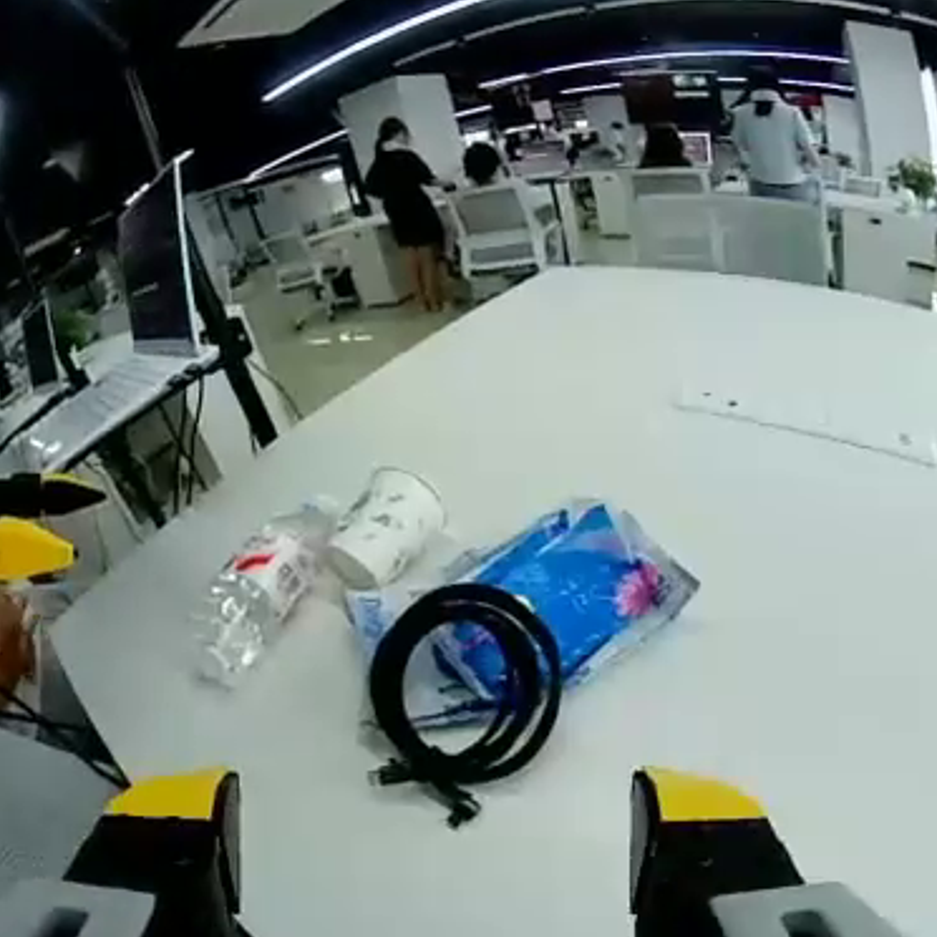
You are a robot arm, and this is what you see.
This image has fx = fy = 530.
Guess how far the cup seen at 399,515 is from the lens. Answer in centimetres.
Somewhere near 38.2cm.
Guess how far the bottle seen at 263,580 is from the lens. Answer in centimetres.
Somewhere near 37.3cm.
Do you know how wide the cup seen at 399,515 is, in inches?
Something like 2.3in.
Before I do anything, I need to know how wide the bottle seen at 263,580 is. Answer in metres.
It measures about 0.058m.
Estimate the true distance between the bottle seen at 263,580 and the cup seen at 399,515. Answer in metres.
Around 0.109m.
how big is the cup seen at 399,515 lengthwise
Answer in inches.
Approximately 3.7in.
